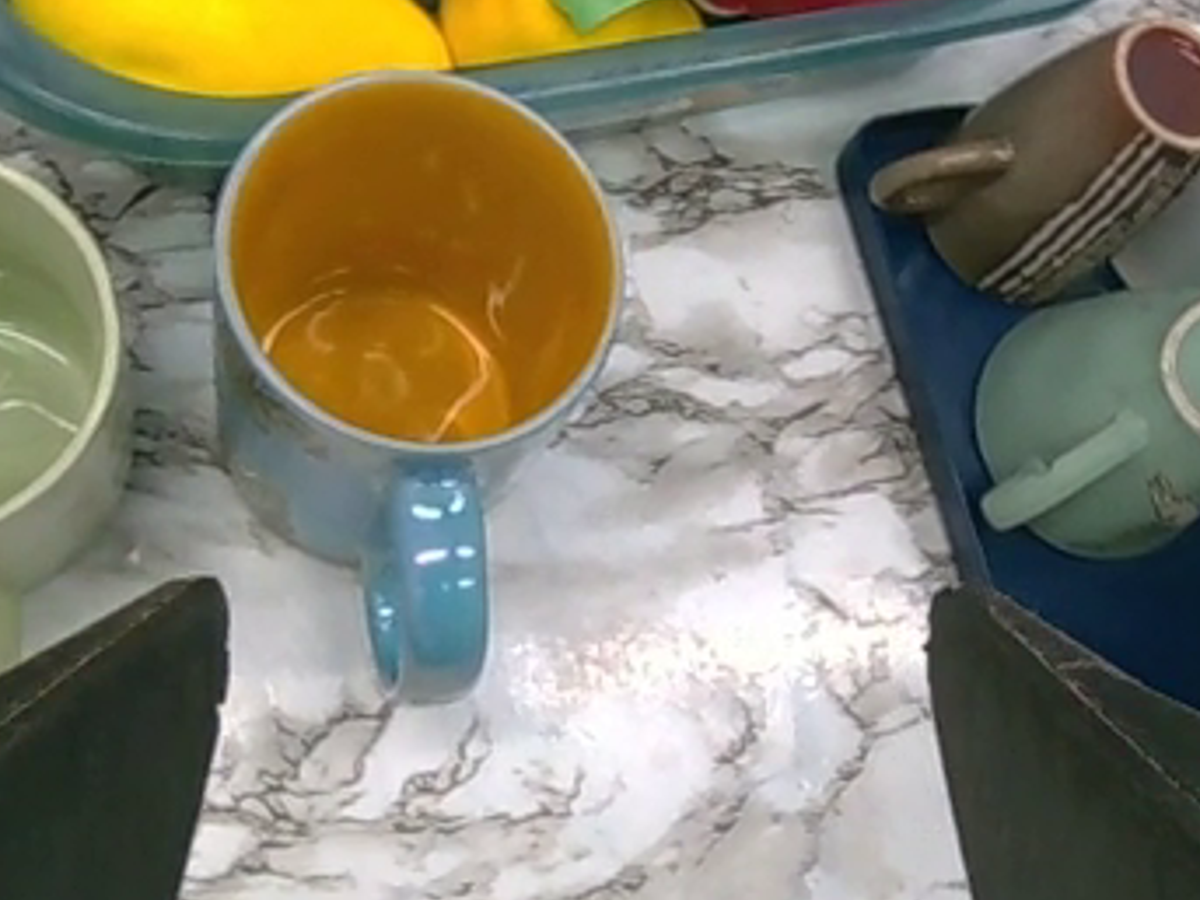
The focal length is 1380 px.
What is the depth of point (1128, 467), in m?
0.393
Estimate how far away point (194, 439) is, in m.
0.372
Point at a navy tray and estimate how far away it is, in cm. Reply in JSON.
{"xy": [1194, 618], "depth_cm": 43.8}
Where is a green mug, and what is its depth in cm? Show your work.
Position in the image: (1124, 407)
Endpoints: (1137, 292), (1137, 555)
Apparent size = 555 − 292 = 263 px
True size ≈ 8.0 cm
Depth = focal length × true size / apparent size = 1380 × 8.0 / 263 = 42.0 cm
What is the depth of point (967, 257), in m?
0.438
